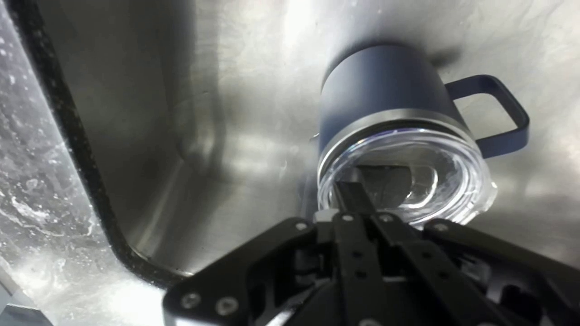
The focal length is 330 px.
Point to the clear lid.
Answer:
[457, 199]

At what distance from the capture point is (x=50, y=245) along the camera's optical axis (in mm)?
192

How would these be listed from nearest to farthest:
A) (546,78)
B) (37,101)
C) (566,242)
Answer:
(37,101)
(546,78)
(566,242)

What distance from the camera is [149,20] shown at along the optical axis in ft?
0.648

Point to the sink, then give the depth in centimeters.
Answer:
(253, 199), 29.2 centimeters

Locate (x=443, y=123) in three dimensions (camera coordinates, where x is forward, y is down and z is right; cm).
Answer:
(16.7, -2.0, 7.7)

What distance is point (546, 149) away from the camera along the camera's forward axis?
0.925ft

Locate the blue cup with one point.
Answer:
(385, 86)

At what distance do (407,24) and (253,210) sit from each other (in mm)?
184

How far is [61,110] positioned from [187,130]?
0.462 ft

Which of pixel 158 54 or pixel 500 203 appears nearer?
pixel 158 54

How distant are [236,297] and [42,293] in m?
0.232

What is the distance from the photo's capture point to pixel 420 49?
0.236 metres

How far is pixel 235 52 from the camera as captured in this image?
0.247 meters

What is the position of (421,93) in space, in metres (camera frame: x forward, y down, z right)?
(0.186, -0.040, 0.074)

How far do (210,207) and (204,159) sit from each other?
0.043 metres

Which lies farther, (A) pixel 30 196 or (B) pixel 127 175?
(B) pixel 127 175

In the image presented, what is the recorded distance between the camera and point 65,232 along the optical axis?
18.1 cm

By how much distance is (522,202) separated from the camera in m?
0.323

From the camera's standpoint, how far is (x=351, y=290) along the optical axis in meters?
0.080
